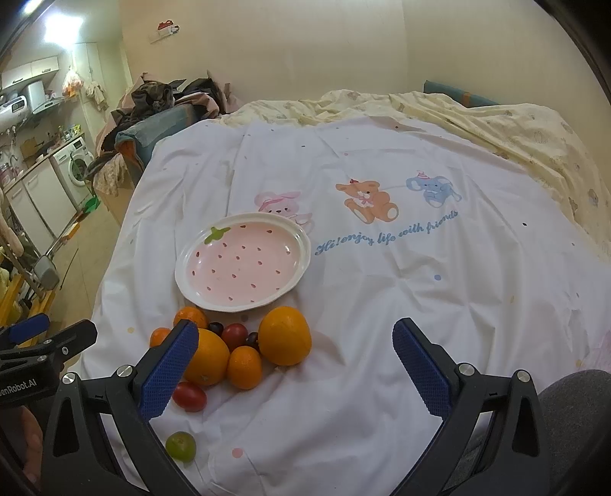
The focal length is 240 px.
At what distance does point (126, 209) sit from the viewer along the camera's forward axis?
0.796m

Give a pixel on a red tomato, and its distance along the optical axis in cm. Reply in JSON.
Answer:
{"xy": [189, 397], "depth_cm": 18.3}

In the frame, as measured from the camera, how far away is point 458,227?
0.326m

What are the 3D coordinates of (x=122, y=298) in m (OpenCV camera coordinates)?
(-0.259, 0.066, 0.277)

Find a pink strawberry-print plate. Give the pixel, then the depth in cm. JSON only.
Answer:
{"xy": [298, 248], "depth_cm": 34.3}

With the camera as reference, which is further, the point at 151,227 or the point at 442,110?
the point at 442,110

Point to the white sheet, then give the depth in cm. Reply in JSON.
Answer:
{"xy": [382, 305], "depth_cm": 26.5}

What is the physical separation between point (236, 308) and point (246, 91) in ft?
5.037

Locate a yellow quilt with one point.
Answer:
[516,126]

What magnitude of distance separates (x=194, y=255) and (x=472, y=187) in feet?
1.822

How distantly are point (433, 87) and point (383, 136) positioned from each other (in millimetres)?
948

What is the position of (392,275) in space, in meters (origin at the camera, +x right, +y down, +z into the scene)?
(0.130, 0.029, 0.301)

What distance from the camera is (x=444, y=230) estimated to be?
0.331 meters

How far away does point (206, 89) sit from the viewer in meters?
1.016

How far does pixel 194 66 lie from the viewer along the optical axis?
108.3 cm

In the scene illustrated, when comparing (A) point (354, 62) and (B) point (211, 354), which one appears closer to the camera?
(B) point (211, 354)

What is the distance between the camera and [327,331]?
0.246m

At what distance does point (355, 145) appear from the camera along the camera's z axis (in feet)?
1.948

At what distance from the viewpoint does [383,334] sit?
0.763ft

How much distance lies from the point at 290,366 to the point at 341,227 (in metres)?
0.222

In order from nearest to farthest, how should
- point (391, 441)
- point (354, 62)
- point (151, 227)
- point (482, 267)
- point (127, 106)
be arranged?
point (391, 441)
point (482, 267)
point (151, 227)
point (127, 106)
point (354, 62)
